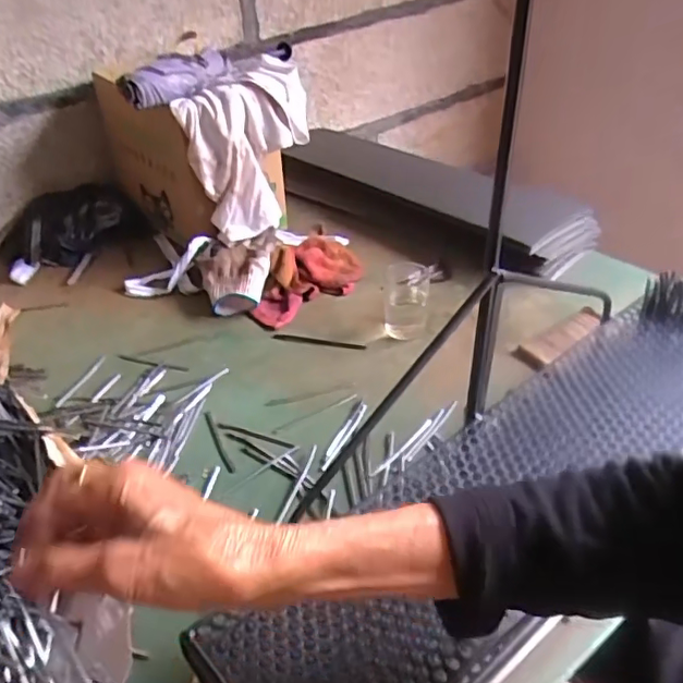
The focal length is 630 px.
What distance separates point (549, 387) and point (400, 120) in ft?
4.33

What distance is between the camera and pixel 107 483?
12.18 inches

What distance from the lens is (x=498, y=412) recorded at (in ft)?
1.87

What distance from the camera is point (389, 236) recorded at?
1.04 meters

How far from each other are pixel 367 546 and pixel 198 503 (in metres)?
0.09

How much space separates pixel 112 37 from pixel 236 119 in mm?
456

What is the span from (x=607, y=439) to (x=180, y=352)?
0.53 metres

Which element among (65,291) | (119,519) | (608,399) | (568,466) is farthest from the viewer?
(65,291)

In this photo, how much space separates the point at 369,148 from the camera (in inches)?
46.80

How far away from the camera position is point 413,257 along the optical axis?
99.5 cm

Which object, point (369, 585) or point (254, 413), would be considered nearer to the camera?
point (369, 585)

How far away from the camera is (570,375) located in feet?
1.98

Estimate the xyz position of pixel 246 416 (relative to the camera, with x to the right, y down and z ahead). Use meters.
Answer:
(-0.110, 0.088, 0.719)

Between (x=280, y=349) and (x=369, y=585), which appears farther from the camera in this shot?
(x=280, y=349)

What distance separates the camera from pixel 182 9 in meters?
1.29

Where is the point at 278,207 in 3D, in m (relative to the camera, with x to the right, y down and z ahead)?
(-0.103, -0.217, 1.021)

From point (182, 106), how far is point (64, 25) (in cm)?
40.5

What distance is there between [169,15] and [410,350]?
0.85 metres

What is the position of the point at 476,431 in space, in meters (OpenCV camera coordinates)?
(0.117, 0.079, 0.551)

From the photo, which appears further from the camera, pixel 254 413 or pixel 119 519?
pixel 254 413

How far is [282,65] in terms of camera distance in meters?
0.95

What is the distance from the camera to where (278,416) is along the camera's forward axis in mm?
718

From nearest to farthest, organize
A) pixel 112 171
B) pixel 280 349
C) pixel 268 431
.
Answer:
pixel 268 431
pixel 280 349
pixel 112 171
